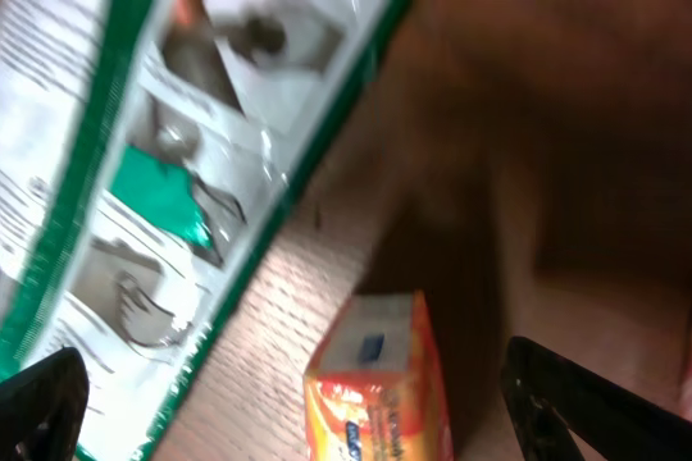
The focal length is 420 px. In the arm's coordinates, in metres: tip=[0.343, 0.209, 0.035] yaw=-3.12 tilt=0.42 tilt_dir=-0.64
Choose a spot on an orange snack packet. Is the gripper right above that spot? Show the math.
Orange snack packet: pixel (373, 382)
Spot straight below the gripper: (334, 310)
Gap right in the image ≈ 0.020 m
Gap up in the image ≈ 0.007 m, after correcting for the viewing angle (in raw pixels, the point is below the landing spot)
Image right, in the arm's axes = (cos(yaw), sin(yaw)) = (cos(-3.12), sin(-3.12)) = (-1.000, -0.022)
Image up, in the arm's axes = (-sin(yaw), cos(yaw)) = (0.022, -1.000)
Move = gap right * image right + gap up * image up = 0.020 * (-1.000, -0.022) + 0.007 * (0.022, -1.000) = (-0.020, -0.007) m
Goal = tip + move = (0.343, 0.209) + (-0.020, -0.007) = (0.323, 0.202) m
Distance to move = sqrt((-0.020)^2 + (-0.007)^2) = 0.021 m
Lined up (within 0.02 m)? 0.021 >= 0.02, so no
